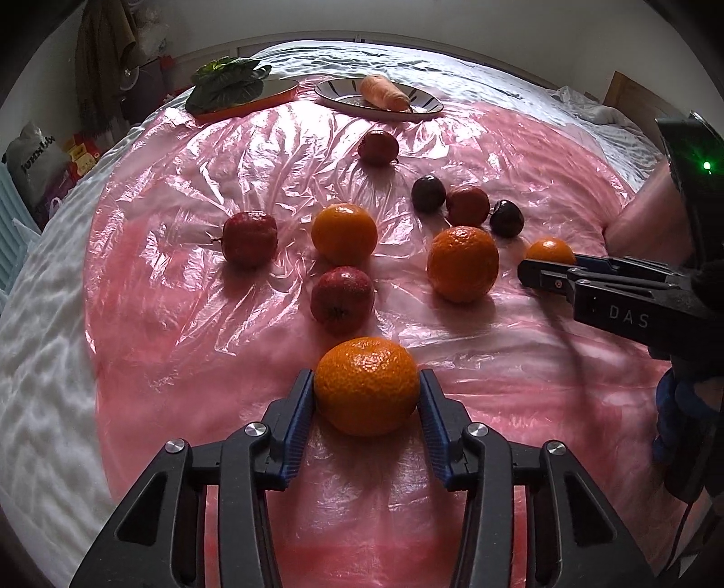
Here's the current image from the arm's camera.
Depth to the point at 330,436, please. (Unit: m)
0.102 meters
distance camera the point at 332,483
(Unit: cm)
9.0 centimeters
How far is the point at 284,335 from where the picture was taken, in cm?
12.8 centimeters
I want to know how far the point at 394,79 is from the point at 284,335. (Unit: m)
0.542 meters
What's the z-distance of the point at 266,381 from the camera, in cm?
11.3 centimeters
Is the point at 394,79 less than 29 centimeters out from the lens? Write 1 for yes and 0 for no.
0
